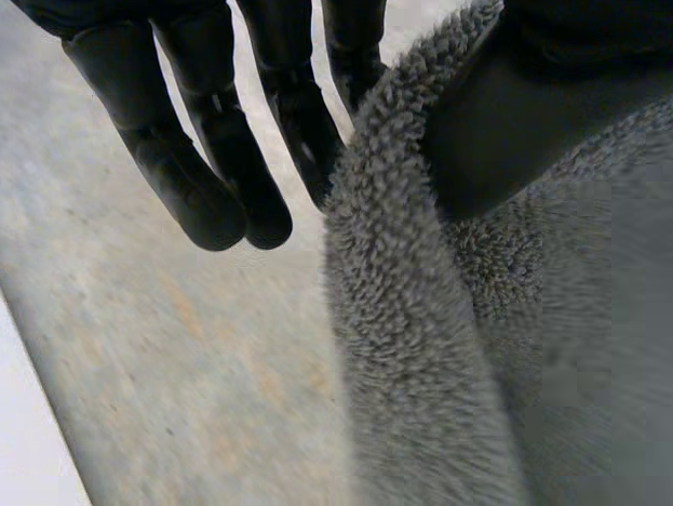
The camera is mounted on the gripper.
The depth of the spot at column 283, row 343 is 21.8 inches.
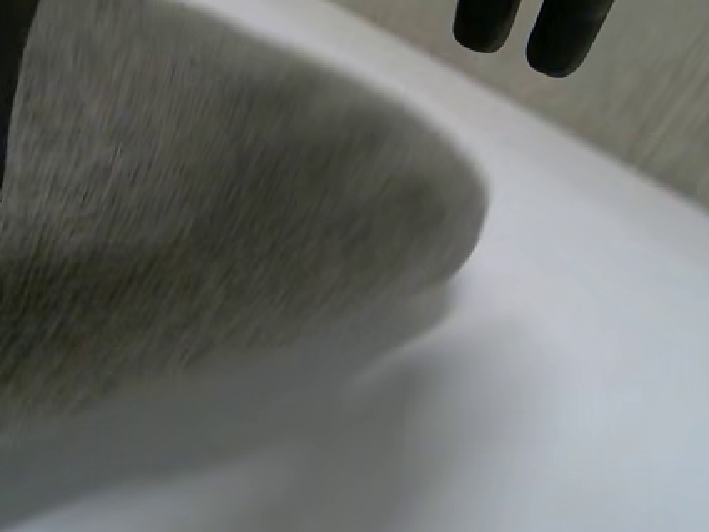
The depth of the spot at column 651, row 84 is 23.4 inches.
